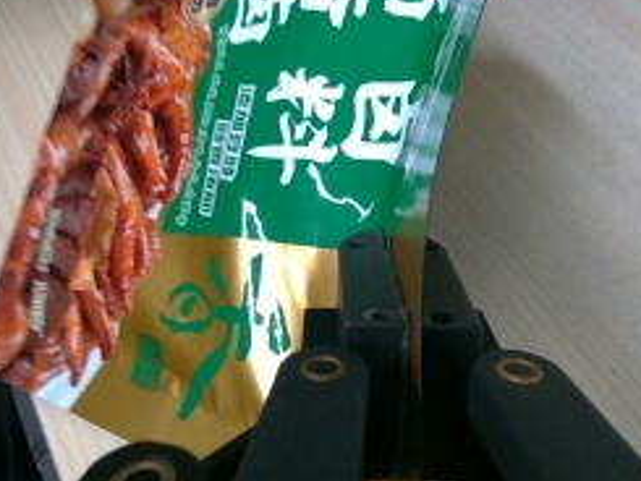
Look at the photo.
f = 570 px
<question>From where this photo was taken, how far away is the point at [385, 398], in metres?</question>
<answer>Roughly 0.081 metres</answer>
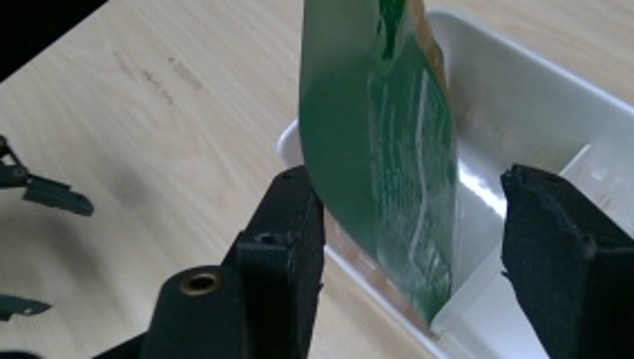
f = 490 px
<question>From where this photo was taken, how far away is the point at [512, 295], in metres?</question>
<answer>Roughly 0.276 metres</answer>
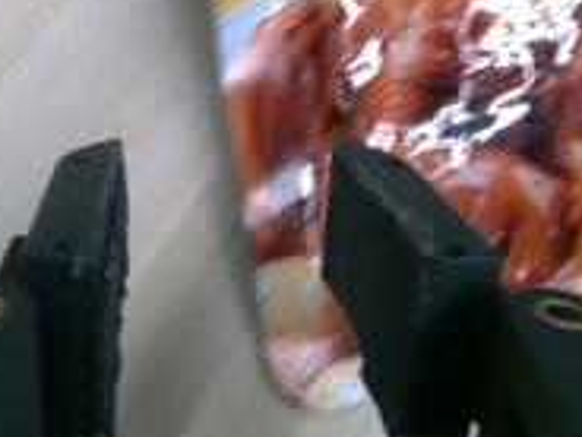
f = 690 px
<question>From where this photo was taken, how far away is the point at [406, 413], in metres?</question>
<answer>Roughly 0.084 metres</answer>
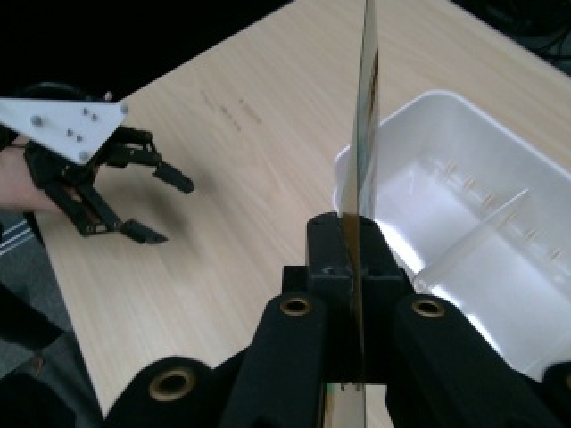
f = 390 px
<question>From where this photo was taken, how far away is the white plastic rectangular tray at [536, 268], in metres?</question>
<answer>Roughly 0.341 metres</answer>
